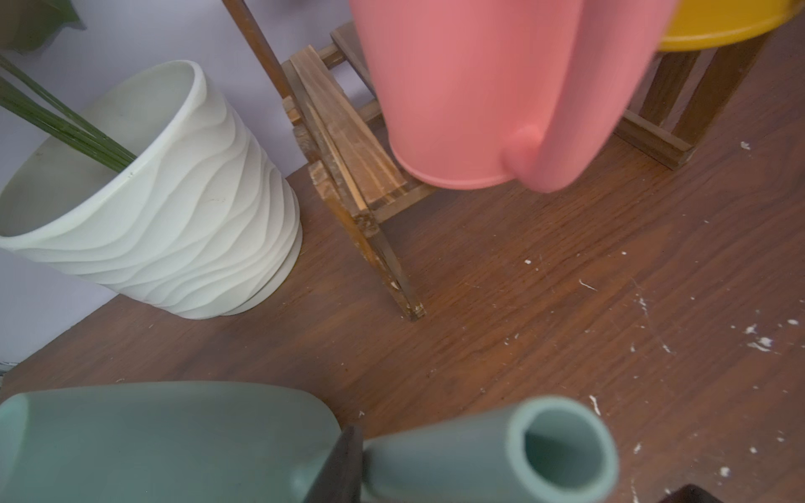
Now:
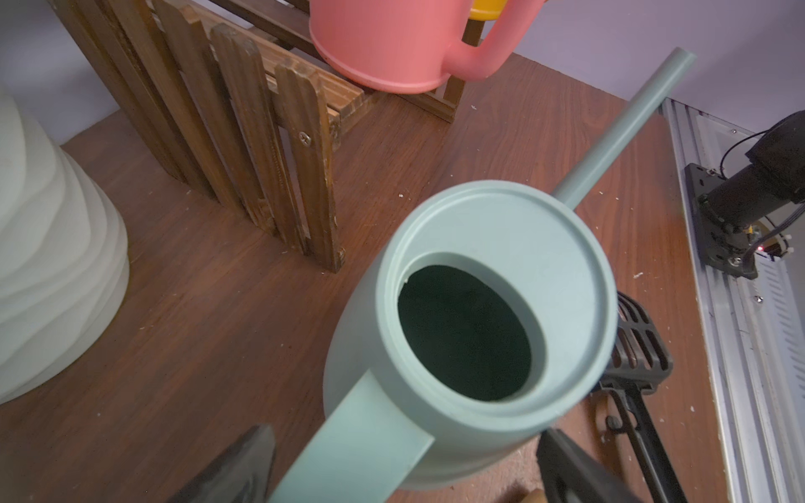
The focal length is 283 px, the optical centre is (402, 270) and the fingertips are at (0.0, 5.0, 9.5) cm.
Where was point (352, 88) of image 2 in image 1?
[397, 179]
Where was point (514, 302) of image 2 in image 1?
out of view
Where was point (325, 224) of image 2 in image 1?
[388, 286]
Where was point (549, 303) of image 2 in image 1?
out of view
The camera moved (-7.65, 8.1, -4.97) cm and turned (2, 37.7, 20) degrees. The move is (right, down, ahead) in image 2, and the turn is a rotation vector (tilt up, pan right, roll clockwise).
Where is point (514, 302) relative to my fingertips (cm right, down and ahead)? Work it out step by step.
Match in image 1: out of view, so can't triangulate
Estimated depth ~ 10.7 cm
Right of the camera = (x - centre x) * depth / focal length = (514 - 402) * 10.7 / 283 = 4.2 cm
Down from the camera = (y - centre y) * depth / focal length = (302 - 270) * 10.7 / 283 = 1.2 cm
Offset = (right, down, depth) - fingertips = (4.2, 1.2, 10.7) - (0.0, 5.0, 9.5) = (4.2, -3.8, 1.2) cm
Would the fingertips close on that exact spot? no
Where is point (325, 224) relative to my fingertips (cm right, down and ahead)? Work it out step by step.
Match in image 1: (388, 286)
Lens distortion: small
Without the rotation = (388, 286) rotated by (-2, -37.7, -20) degrees = (177, 347)
Parallax in x = 177 - 325 = -148 px
Pixels from centre = 177 - 402 = -225 px
Depth = (focal length * move right - pixels from centre * move ahead) / parallax = (283 * (-7.65) - (-225) * (-4.97)) / (-148) = (-2164.95 - 1118.25) / (-148) = -3283.2 / (-148) = 22.2 cm
Right of the camera ~ -6.0 cm
Down from the camera ~ -3.3 cm
Offset = (right, down, depth) - fingertips = (-6.0, -3.3, 22.2) - (0.0, 5.0, 9.5) = (-6.0, -8.3, 12.7) cm
Would the fingertips close on that exact spot? no
